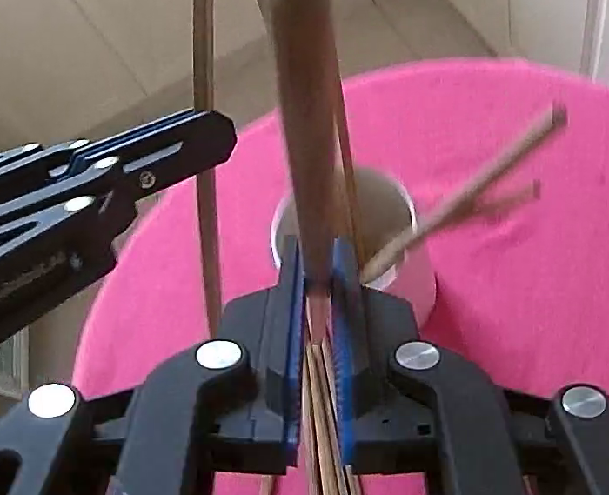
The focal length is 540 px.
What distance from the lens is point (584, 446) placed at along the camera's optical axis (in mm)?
67

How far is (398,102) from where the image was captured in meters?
0.433

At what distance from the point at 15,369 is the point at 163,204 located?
926 millimetres

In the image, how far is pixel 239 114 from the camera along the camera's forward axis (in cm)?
139.8

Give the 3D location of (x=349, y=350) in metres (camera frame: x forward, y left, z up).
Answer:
(0.093, -0.008, -0.018)

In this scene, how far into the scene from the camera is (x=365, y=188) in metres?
0.300

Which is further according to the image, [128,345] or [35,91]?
[35,91]

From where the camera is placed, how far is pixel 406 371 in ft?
0.285

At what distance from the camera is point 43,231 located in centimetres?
11.0

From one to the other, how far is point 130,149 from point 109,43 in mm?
1256

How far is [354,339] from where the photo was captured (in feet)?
0.311

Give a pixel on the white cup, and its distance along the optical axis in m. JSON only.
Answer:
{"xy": [415, 269], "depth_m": 0.286}

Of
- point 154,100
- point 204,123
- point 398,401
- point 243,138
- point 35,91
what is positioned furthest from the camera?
point 154,100

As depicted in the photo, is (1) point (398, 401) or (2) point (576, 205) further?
(2) point (576, 205)

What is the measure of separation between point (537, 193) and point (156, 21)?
3.773 ft

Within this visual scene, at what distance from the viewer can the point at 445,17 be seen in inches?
51.99

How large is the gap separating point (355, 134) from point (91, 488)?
389 millimetres

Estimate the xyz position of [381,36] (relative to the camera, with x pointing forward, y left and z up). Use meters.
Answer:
(1.367, -0.210, 0.565)
